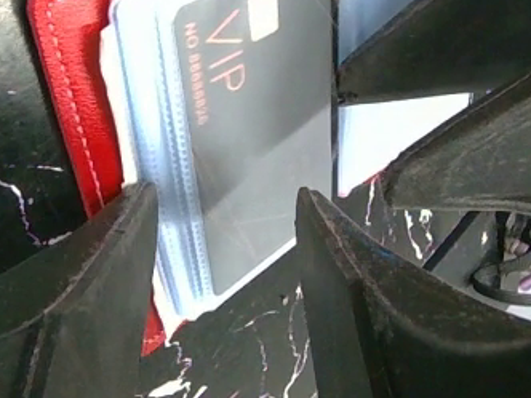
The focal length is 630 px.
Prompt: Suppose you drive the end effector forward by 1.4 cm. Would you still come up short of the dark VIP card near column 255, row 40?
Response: yes

